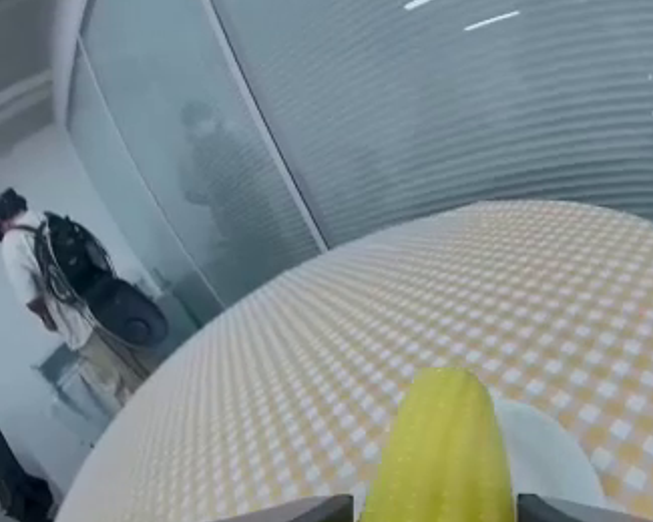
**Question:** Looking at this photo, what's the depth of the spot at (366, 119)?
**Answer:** 80.5cm

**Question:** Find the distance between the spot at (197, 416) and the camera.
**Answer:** 42.4cm

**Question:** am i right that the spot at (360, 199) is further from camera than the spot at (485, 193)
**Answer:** yes

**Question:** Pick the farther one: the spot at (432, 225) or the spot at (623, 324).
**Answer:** the spot at (432, 225)

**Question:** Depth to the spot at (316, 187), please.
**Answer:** 102.4cm

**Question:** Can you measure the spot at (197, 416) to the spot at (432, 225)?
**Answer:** 54.4cm

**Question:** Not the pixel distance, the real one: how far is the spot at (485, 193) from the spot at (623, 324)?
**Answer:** 57.9cm

